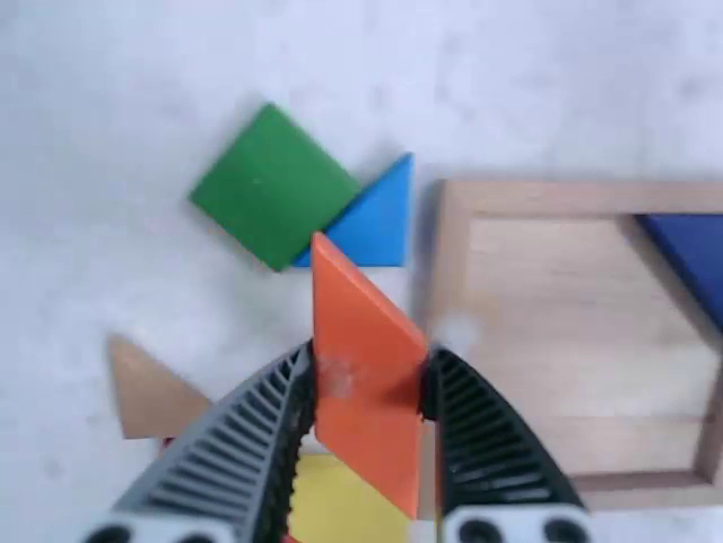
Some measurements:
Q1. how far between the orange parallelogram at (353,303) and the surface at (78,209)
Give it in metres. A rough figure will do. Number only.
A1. 0.10

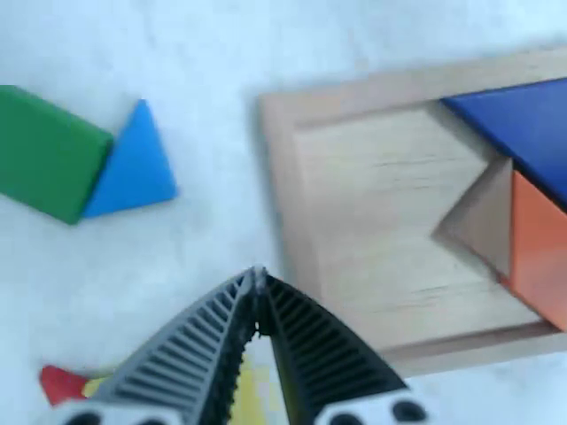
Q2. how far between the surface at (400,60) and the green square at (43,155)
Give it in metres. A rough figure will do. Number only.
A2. 0.13

